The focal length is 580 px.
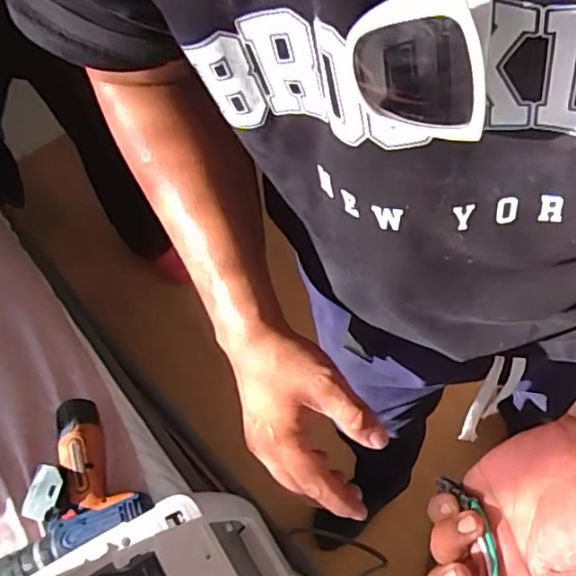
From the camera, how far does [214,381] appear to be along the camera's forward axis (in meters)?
1.57

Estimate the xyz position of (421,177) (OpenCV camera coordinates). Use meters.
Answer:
(0.064, -0.050, 0.279)

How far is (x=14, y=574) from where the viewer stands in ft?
2.09

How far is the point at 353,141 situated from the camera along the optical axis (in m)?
0.27

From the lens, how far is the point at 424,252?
1.064ft

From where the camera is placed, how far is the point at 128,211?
148.5 centimetres

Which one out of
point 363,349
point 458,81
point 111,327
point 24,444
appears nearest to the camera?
point 458,81

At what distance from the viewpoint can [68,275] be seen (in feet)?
4.22

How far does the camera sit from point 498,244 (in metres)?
0.31

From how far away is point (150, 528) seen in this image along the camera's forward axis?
0.52 meters

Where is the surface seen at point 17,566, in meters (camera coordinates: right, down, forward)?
(-0.308, 0.320, 0.641)

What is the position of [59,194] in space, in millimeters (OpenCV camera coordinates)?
(-500, -193, 1381)

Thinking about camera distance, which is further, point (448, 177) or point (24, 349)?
point (24, 349)

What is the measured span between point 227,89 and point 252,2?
49 millimetres

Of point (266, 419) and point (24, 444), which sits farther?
point (24, 444)

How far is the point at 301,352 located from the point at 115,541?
274mm

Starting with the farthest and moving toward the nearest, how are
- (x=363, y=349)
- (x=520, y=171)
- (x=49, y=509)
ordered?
(x=49, y=509) > (x=363, y=349) > (x=520, y=171)

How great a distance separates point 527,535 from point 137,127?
38.9 cm

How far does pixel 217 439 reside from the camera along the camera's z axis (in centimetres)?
151.4

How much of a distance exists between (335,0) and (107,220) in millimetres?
1332

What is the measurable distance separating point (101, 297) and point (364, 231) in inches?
44.86

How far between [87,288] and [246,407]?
991 mm

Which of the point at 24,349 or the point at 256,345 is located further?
the point at 24,349
